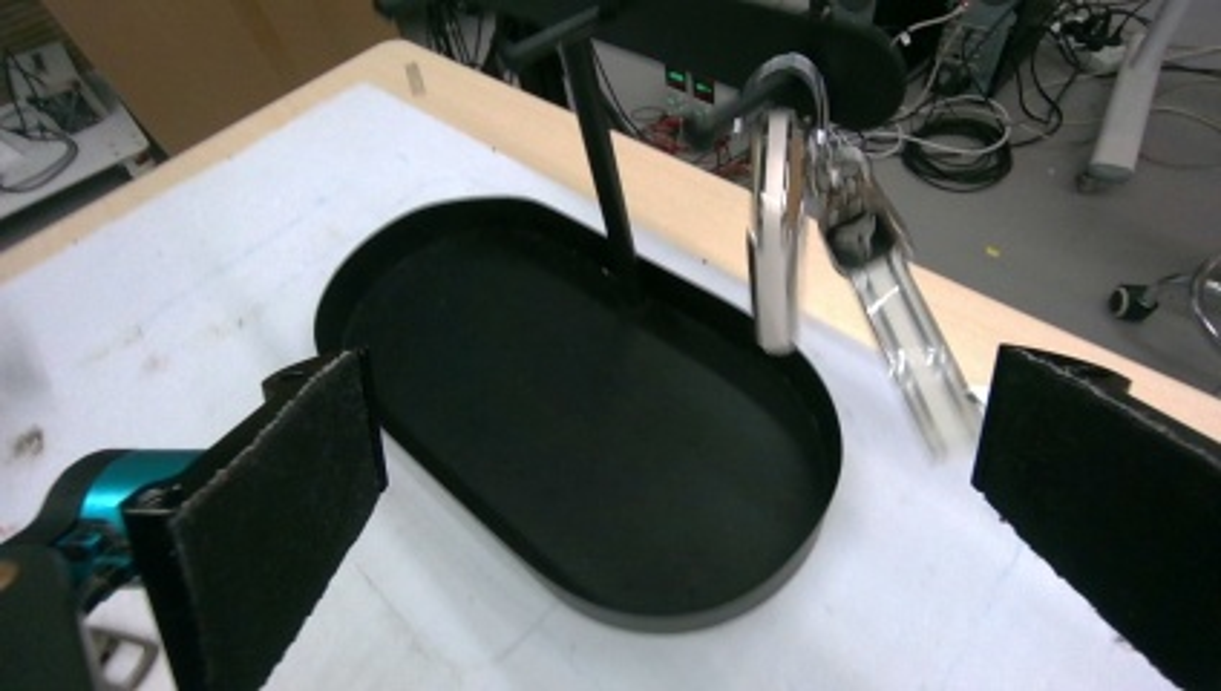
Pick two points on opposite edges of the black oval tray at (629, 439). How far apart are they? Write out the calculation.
Actual size ≈ 15.4 cm
Edges: (487, 523), (676, 276)
Apparent size = √((676 − 487)² + (523 − 276)²) = 311 px
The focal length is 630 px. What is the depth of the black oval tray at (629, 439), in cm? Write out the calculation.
Depth = focal length × actual size ÷ apparent size = 630 × 15.4 ÷ 311 = 31.2 cm
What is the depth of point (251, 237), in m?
0.443
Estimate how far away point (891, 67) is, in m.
0.137
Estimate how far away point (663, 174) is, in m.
0.446
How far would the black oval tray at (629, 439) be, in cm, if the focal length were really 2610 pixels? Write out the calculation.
Depth = focal length × actual size ÷ apparent size = 2610 × 15.4 ÷ 311 = 129.2 cm
